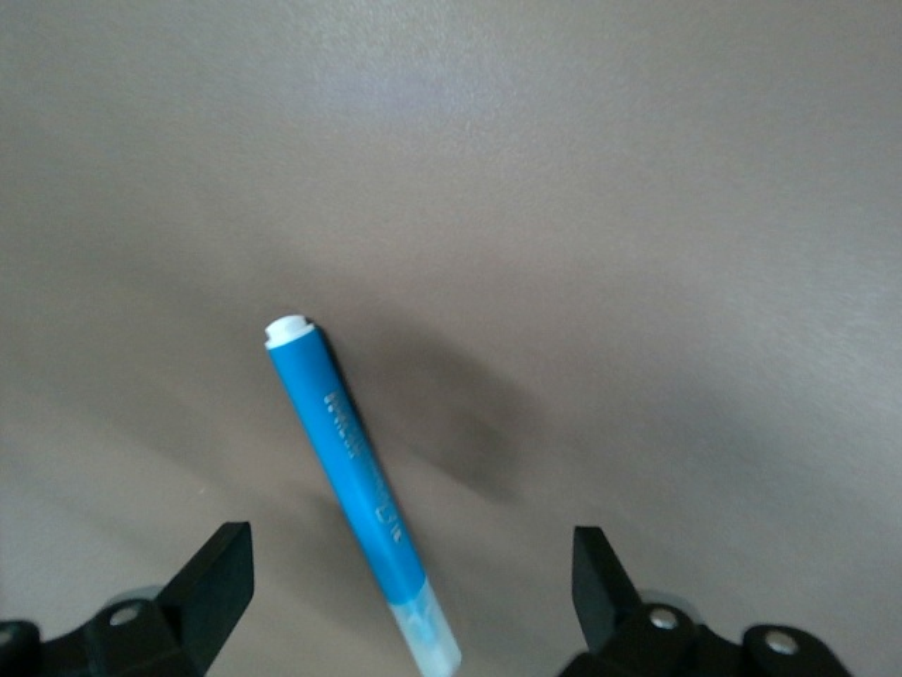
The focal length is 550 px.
(1) Is the fingertip distance to the blue marker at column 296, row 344 shorter than 13 centimetres?
Solution: Yes
